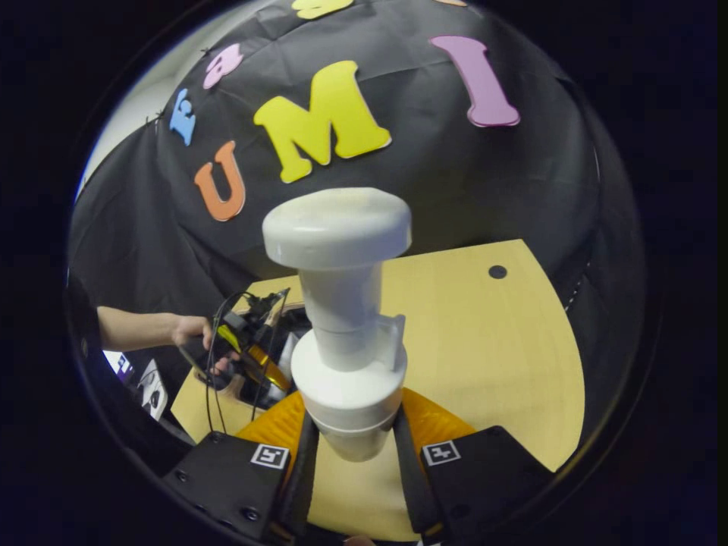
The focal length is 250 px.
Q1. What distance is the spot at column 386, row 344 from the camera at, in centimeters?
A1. 8.1

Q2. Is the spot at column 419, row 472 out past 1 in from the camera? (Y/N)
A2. Y.

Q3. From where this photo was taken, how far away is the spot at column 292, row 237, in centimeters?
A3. 5.1

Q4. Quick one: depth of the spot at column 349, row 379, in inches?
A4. 3.1

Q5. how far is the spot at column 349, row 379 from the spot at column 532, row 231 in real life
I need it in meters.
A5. 0.887

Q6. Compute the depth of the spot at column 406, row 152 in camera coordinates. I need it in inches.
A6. 24.7

